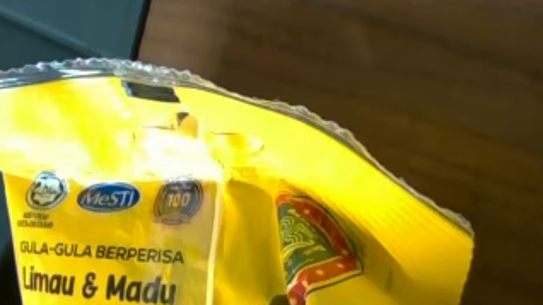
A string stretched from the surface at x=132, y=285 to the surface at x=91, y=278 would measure 0.8 centimetres.
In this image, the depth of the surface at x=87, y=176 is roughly 10.4 centimetres.
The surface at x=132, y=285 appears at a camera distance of 10.2 centimetres.
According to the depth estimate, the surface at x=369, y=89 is 11.8 centimetres from the camera.
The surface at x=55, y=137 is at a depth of 10.1 centimetres.
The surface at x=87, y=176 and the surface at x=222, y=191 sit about 2.6 centimetres from each other.
